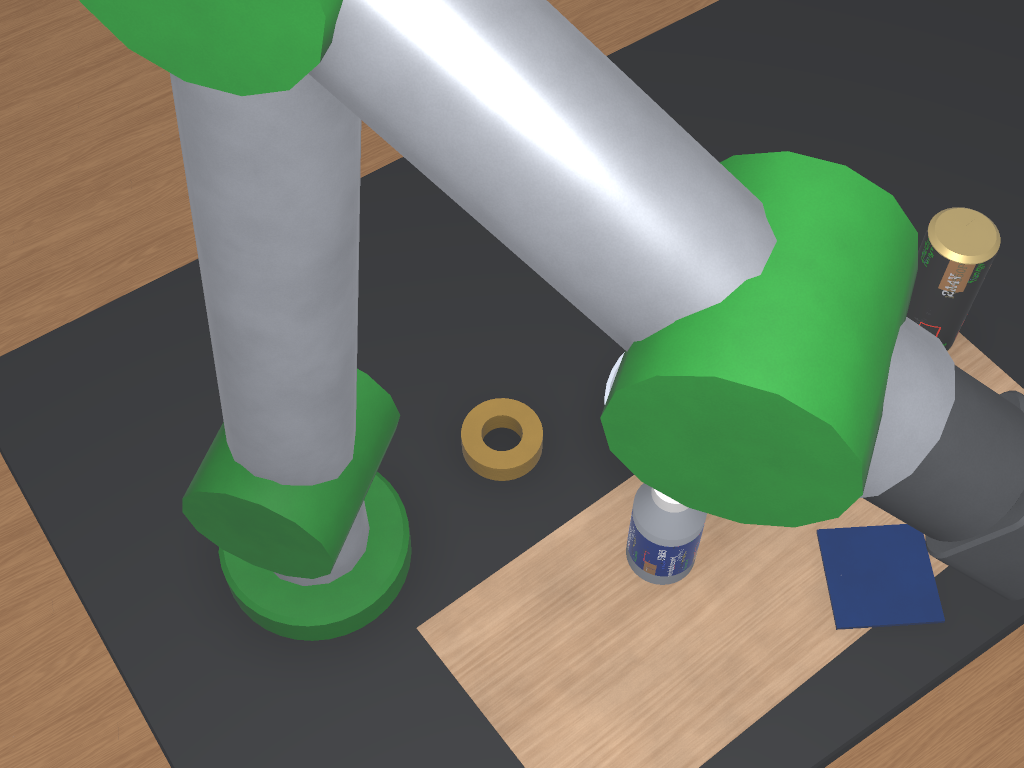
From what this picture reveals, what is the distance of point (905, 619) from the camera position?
1.007m

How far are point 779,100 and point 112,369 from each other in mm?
640

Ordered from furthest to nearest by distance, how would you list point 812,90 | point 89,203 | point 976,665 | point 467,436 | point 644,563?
point 89,203
point 976,665
point 812,90
point 467,436
point 644,563

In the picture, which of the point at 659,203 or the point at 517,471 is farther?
the point at 517,471

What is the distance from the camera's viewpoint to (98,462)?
108.1 cm

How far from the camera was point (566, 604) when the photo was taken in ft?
3.338

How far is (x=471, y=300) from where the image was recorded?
116.3cm

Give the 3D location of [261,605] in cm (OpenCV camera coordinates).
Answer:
(-17.6, 15.6, 98.0)

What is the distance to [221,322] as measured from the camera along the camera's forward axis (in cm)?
71.8

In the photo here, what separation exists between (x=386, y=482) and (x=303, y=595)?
0.347 feet

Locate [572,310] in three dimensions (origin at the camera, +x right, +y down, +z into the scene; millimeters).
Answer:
(50, -61, 1157)

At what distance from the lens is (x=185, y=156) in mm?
624

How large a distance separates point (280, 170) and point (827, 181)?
8.95 inches

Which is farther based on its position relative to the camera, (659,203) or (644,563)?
(644,563)

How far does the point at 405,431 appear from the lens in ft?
3.594

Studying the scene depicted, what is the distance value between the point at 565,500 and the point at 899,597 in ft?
0.837

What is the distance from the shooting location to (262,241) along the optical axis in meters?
0.635
